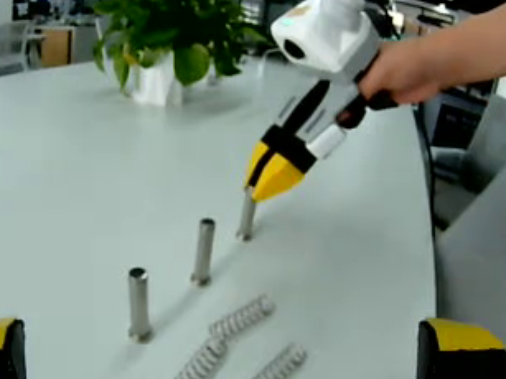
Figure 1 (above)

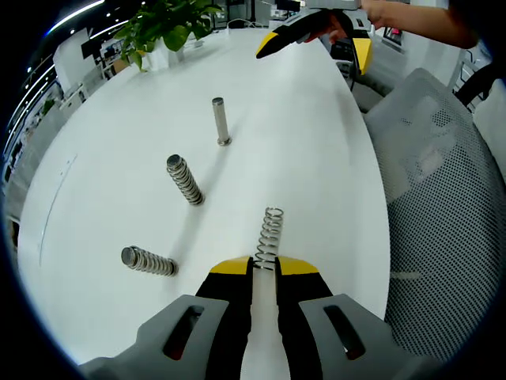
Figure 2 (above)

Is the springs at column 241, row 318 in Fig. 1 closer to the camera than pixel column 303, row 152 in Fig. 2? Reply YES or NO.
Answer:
NO
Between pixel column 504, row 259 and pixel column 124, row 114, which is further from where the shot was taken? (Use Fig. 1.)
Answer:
pixel column 124, row 114
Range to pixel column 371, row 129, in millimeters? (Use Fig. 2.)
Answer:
around 229 mm
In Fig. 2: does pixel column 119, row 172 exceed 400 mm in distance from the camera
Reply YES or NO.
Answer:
NO
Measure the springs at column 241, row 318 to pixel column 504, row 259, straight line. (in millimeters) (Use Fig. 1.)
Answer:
around 255 mm
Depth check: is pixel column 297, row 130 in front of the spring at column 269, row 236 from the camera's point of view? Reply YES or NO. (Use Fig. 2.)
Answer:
NO
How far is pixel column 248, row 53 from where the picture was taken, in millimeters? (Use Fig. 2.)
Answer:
around 425 mm
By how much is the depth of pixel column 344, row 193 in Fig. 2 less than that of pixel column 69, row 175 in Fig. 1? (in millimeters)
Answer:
231 mm
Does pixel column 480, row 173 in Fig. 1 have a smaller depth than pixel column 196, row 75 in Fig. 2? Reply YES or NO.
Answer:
NO
